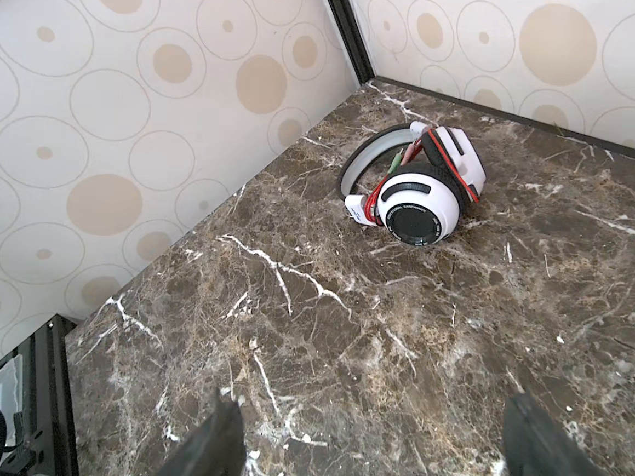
Q1. Could you estimate how far the surface at (x=476, y=308) is from the camera in inches? Round it. Number only.
A1. 15

Q2. Let me know the depth of the surface at (x=409, y=380). Give it in inches. Round it. Number only.
A2. 15

Q3. How far away from the viewer does the surface at (x=108, y=160) sit in inches? Round it. Number only.
A3. 26

Q4. As seen in the photo, which lies farther from the camera: the surface at (x=439, y=30) or the surface at (x=599, y=252)?
A4. surface at (x=439, y=30)

Q5. From where this photo was taken, how far away is the surface at (x=396, y=205) in inches? Round it. Number only.
A5. 16

Q6. What's the z-distance of the surface at (x=84, y=328) from the camera in inches? Round it. Number only.
A6. 27

